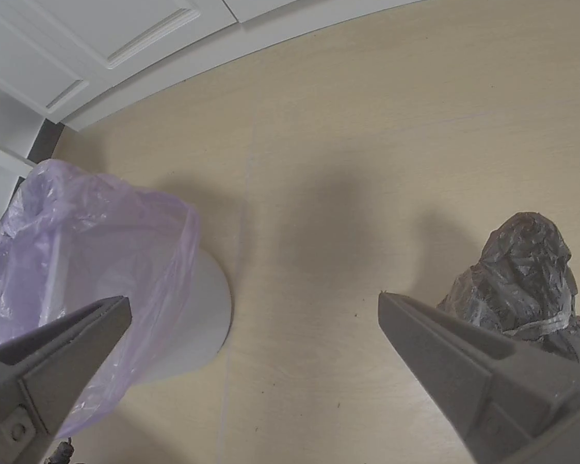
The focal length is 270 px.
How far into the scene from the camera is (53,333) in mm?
52

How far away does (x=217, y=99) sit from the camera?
47.2 cm

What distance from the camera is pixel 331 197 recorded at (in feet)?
1.11

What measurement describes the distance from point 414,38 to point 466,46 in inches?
3.26

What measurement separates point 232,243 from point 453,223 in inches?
10.96

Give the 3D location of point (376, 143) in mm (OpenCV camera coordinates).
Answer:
(114, -109, 328)

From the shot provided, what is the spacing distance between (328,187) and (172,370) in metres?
0.29

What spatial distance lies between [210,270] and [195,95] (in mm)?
398

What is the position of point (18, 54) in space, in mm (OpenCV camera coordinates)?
(-688, -410, 359)

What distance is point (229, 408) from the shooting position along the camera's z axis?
317 millimetres

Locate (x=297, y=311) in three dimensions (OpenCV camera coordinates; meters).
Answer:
(0.011, 0.093, 0.320)

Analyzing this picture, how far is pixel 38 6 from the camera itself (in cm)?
25.7

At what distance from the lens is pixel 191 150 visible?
18.18 inches

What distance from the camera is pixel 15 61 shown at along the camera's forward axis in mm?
375

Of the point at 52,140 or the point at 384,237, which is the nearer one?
the point at 384,237

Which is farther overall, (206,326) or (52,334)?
(206,326)

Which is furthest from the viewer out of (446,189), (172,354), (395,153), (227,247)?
(227,247)

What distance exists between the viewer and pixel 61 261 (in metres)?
0.13

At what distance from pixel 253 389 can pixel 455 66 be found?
1.626 ft

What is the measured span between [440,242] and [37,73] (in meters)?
0.95

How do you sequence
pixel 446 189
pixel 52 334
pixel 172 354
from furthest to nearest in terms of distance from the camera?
pixel 446 189
pixel 172 354
pixel 52 334

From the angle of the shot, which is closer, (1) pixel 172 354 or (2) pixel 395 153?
(1) pixel 172 354

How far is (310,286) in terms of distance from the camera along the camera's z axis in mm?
322
